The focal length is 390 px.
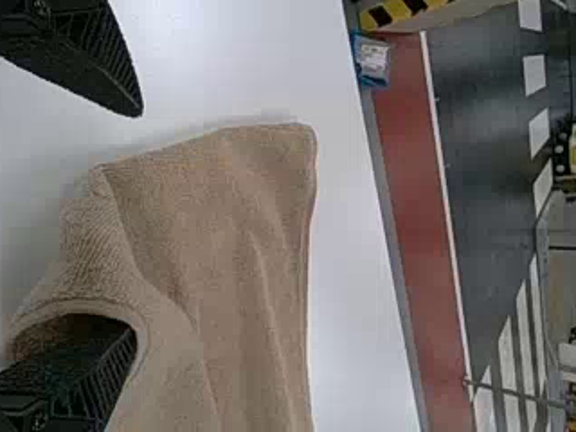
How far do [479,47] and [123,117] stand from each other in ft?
14.226

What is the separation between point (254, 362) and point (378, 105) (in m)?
2.080

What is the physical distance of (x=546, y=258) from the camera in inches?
233.57

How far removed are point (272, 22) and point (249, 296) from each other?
0.955ft

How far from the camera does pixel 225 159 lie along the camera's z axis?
1.140 ft

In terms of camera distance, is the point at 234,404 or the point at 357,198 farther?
the point at 357,198

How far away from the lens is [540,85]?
651.2cm

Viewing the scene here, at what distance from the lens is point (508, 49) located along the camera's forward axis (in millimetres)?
4768

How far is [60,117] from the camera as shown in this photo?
272 mm

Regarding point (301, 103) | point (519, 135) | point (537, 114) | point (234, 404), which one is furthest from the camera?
point (537, 114)

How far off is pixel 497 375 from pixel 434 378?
6.041ft

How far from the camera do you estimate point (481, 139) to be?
12.369 ft

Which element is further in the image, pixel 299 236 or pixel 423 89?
pixel 423 89

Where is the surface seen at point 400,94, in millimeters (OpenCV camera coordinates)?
(709, -767, 2433)

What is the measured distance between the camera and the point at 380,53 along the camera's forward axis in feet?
6.386

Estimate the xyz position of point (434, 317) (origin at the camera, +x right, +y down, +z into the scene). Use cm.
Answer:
(106.1, 73.6, 279.0)

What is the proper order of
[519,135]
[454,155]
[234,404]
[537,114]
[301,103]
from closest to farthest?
[234,404] < [301,103] < [454,155] < [519,135] < [537,114]

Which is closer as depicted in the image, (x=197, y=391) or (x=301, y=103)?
(x=197, y=391)

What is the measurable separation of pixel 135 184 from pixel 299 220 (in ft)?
0.554

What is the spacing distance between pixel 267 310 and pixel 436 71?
3.016 m

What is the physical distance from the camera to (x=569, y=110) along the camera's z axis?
9462mm

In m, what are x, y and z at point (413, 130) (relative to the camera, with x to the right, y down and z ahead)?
(0.831, -0.568, 2.564)

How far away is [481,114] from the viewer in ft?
12.420
